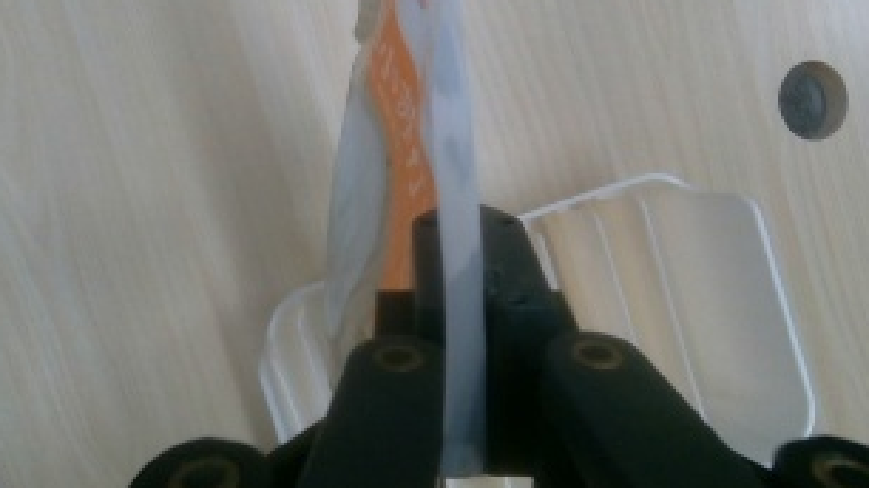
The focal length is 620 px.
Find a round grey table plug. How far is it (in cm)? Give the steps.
Pixel: (813, 97)
Endpoints: (786, 73), (838, 125)
Apparent size = √((838 - 786)² + (125 - 73)²) = 74 px
True size ≈ 4.8 cm
Distance from the camera = focal length · true size / apparent size = 620 · 4.8 / 74 = 40.2 cm
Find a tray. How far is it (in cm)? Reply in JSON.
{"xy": [717, 285], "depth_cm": 31.2}
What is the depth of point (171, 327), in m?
0.328
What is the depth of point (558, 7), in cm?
35.6
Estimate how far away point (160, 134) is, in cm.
32.6
